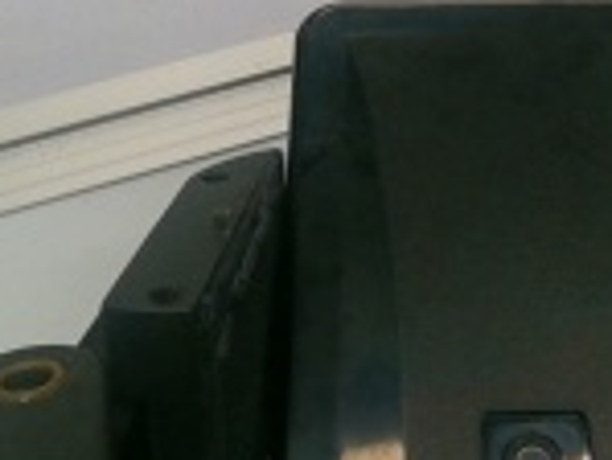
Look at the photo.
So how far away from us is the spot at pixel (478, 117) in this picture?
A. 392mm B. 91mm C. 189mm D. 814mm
B
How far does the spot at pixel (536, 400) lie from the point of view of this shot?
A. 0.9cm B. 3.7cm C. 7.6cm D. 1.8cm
C
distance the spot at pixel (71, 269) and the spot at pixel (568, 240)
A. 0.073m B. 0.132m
A
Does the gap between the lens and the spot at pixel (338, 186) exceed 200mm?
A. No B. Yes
A
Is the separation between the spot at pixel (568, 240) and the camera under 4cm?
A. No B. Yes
A
